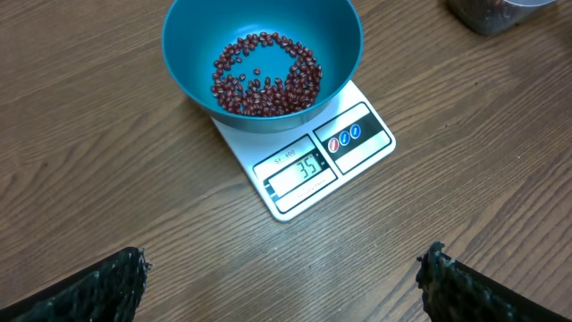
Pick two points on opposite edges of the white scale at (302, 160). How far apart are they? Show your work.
True size ≈ 15.2 cm
Edge pixels: (247, 173), (366, 97)
Apparent size = √((366 - 247)² + (173 - 97)²) = 141 px
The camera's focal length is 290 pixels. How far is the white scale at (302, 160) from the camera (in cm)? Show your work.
Depth = focal length × true size / apparent size = 290 × 15.2 / 141 = 31.3 cm
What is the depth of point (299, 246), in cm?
28.3
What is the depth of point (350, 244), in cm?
28.6
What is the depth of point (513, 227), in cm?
29.5
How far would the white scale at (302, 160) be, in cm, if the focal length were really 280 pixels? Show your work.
Depth = focal length × true size / apparent size = 280 × 15.2 / 141 = 30.2 cm
